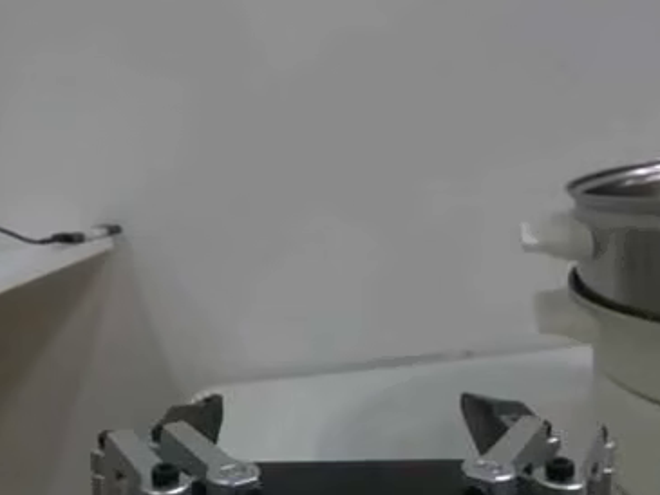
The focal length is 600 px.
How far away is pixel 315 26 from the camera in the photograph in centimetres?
68.6

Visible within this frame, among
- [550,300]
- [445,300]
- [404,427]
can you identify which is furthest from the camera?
[445,300]

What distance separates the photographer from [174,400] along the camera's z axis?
784mm

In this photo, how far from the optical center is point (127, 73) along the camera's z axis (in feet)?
2.36

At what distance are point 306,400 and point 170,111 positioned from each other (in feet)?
1.25

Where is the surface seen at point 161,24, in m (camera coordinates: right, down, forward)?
(-0.201, -0.265, 0.706)

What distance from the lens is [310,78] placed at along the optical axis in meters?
0.70

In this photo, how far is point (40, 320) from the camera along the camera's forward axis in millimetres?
788

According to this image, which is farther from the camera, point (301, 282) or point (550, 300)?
point (301, 282)

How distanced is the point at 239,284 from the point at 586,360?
41.5cm

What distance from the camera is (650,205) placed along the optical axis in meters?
0.34

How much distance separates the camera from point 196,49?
70.6cm

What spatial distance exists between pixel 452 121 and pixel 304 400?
358 millimetres

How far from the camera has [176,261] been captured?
29.60 inches

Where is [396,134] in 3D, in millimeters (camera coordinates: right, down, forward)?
(77, -130, 696)

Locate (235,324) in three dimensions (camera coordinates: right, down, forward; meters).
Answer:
(-0.121, 0.098, 0.756)

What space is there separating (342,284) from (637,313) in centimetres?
40.6

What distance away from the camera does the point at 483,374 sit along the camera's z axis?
66.6cm

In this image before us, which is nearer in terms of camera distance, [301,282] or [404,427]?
[404,427]

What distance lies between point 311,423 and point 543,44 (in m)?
0.48

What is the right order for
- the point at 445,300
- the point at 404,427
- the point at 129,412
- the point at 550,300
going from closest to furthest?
the point at 550,300
the point at 404,427
the point at 445,300
the point at 129,412

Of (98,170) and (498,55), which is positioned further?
(98,170)

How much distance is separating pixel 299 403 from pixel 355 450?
0.13 meters
